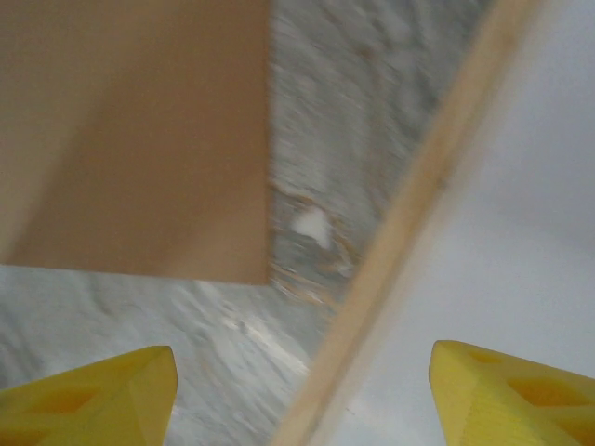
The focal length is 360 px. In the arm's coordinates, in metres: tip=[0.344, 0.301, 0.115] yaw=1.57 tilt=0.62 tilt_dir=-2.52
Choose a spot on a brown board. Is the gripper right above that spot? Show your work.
Brown board: pixel (131, 131)
Going straight down, the gripper lands at: (371, 304)
Gap right in the image ~ -0.155 m
Gap up in the image ~ 0.106 m
Image right, in the arm's axes = (cos(yaw), sin(yaw)) = (cos(1.57), sin(1.57)) = (0.001, 1.000)
Image up, in the arm's axes = (-sin(yaw), cos(yaw)) = (-1.000, 0.001)
Move = gap right * image right + gap up * image up = -0.155 * (0.001, 1.000) + 0.106 * (-1.000, 0.001) = (-0.106, -0.155) m
New position = tip + move = (0.344, 0.301) + (-0.106, -0.155) = (0.238, 0.146) m
Length of the move = sqrt((-0.106)**2 + (-0.155)**2) = 0.188 m
Lined up (within 0.02 m)? 0.188 >= 0.02, so no
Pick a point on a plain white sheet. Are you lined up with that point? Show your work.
Plain white sheet: pixel (530, 231)
Going straight down, the gripper lands at: (371, 304)
Gap right in the image ~ 0.068 m
Gap up in the image ~ 0.032 m
Image right, in the arm's axes = (cos(yaw), sin(yaw)) = (cos(1.57), sin(1.57)) = (0.001, 1.000)
Image up, in the arm's axes = (-sin(yaw), cos(yaw)) = (-1.000, 0.001)
Move = gap right * image right + gap up * image up = 0.068 * (0.001, 1.000) + 0.032 * (-1.000, 0.001) = (-0.032, 0.068) m
New position = tip + move = (0.344, 0.301) + (-0.032, 0.068) = (0.312, 0.369) m
Length of the move = sqrt((-0.032)**2 + 0.068**2) = 0.075 m
Lined up (within 0.02 m)? 0.075 >= 0.02, so no
